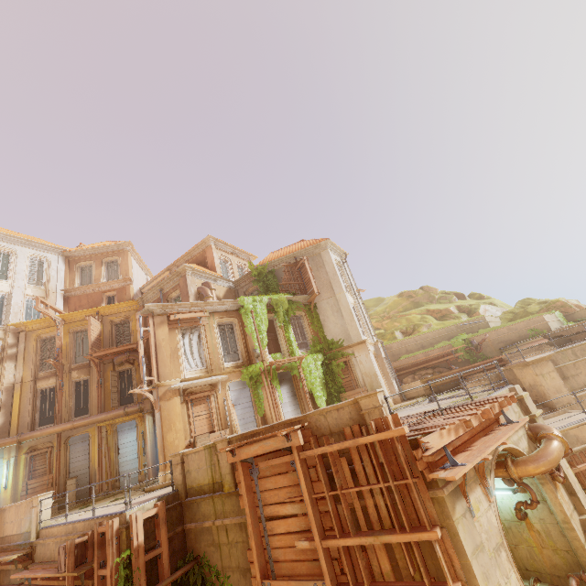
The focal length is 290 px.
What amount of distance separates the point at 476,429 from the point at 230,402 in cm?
1274

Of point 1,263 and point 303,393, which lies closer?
point 303,393

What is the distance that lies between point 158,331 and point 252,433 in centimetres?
1014

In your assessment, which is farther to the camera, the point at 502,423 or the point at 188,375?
the point at 188,375

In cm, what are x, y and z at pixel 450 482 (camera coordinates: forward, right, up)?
(623, 334, -402)

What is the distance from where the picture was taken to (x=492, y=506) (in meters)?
7.04

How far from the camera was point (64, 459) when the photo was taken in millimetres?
19156

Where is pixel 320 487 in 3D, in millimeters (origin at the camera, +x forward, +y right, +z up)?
(7289, 672, -4840)

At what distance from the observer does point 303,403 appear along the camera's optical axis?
60.5 ft

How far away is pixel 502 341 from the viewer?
22.5 metres

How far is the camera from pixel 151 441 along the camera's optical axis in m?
19.0

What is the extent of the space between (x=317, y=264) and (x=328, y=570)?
18872 millimetres

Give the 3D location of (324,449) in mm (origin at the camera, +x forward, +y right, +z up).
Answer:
(7168, 773, -3819)

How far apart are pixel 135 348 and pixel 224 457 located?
14881 millimetres

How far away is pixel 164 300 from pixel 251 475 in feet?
55.9

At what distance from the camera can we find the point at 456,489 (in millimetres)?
6328

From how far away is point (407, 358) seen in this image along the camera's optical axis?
2370 cm

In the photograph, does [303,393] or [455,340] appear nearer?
[303,393]

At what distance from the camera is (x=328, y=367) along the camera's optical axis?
20.2m

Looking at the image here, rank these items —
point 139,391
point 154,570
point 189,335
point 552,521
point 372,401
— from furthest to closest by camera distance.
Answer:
point 189,335, point 139,391, point 552,521, point 154,570, point 372,401

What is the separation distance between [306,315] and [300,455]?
573 inches

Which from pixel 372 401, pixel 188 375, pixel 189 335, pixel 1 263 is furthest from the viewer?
pixel 1 263

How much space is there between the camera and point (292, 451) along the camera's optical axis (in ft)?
24.7
